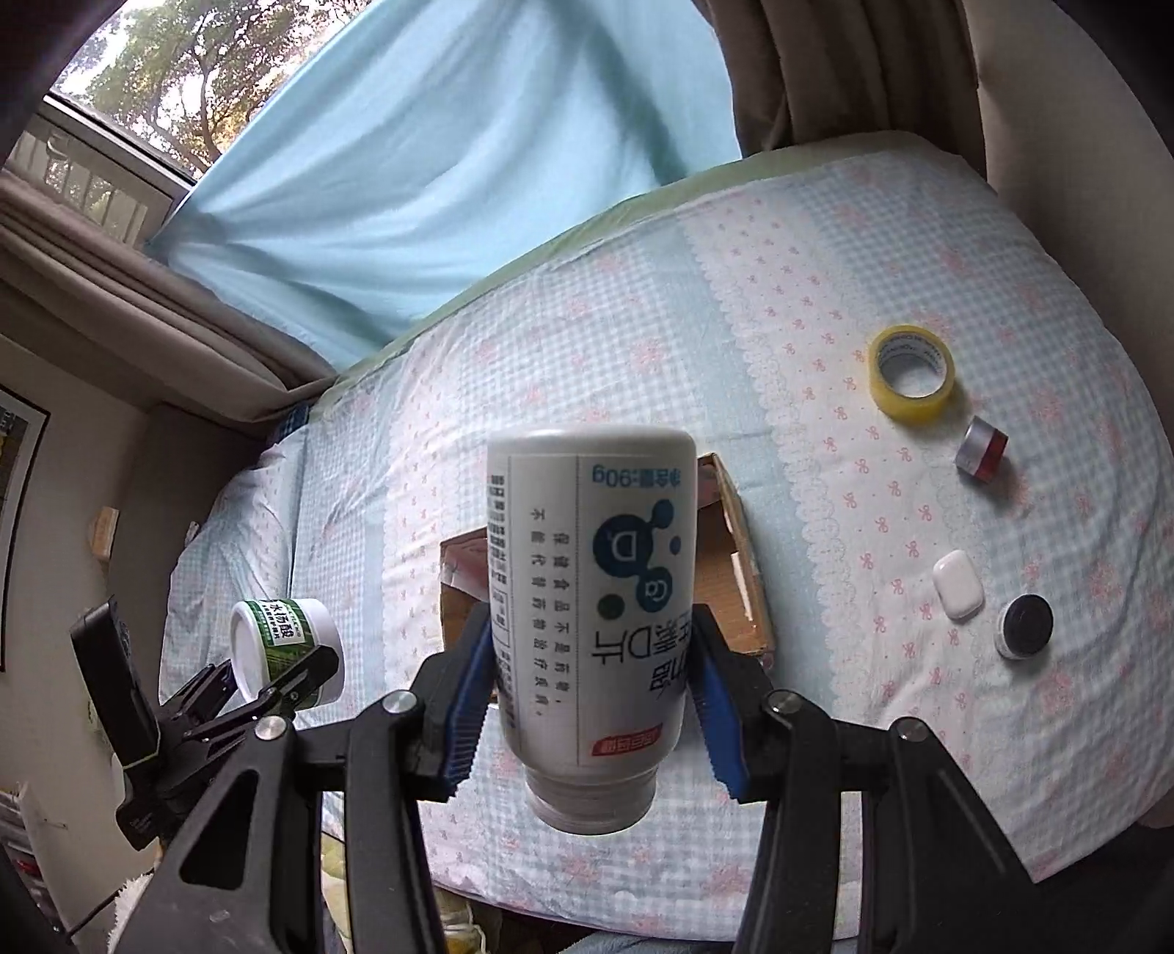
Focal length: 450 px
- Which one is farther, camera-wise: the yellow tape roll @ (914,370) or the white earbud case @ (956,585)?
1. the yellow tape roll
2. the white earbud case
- 1
